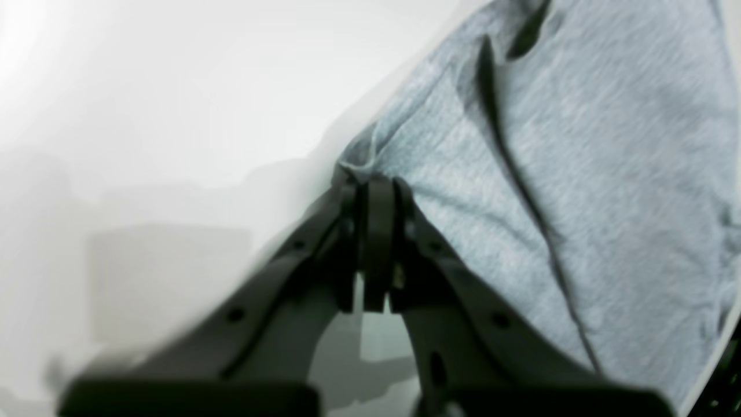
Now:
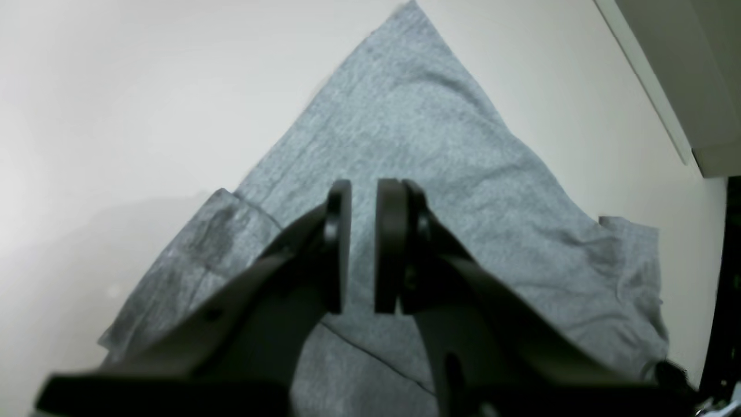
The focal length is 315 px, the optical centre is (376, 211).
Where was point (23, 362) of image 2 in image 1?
[25, 188]
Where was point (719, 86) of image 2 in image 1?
out of view
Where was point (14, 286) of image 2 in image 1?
[22, 44]
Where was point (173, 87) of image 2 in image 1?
out of view
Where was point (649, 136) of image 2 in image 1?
out of view
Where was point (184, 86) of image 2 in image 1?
out of view
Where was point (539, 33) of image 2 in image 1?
out of view
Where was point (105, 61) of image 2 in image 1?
out of view
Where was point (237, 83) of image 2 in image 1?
out of view
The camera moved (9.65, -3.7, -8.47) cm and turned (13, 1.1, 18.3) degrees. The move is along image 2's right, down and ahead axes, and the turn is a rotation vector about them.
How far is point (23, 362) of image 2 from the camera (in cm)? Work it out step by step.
In image 1: (25, 188)
Lens distortion: too large to triangulate
Depth by eye ≈ 18.2 cm
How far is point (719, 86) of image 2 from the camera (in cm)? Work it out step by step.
In image 1: out of view, so can't triangulate
Depth by eye ≈ 52.9 cm
